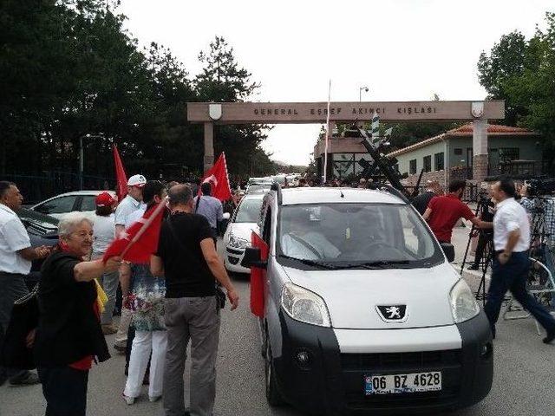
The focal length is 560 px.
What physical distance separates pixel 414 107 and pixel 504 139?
1548 cm

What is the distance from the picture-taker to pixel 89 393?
16.3 ft

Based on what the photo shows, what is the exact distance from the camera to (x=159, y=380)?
471 cm

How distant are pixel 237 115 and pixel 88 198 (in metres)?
14.2

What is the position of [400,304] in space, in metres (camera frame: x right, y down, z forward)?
(0.89, 0.70, 4.05)

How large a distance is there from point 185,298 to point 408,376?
164cm

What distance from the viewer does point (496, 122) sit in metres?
56.3

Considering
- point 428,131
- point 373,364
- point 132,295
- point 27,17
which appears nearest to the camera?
point 373,364

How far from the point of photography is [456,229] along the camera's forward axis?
20250 mm

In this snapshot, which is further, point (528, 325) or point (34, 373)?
point (528, 325)

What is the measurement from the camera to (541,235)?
7.30 meters

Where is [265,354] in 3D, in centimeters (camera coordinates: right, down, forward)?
(-10, 126, 481)

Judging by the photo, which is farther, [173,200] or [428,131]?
[428,131]

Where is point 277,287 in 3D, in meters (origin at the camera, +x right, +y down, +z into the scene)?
(0.00, 0.64, 4.50)

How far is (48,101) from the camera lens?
16.2 meters

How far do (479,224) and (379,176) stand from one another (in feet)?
32.2

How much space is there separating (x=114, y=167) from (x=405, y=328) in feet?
113

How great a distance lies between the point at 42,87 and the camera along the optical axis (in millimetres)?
15508

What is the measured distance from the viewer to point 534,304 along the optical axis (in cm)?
618

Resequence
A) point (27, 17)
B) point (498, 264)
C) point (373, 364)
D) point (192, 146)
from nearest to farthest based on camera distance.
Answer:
point (373, 364) < point (498, 264) < point (27, 17) < point (192, 146)

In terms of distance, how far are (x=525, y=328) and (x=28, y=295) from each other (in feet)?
19.2

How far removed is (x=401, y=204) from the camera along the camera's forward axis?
563 cm

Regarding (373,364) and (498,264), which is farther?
(498,264)
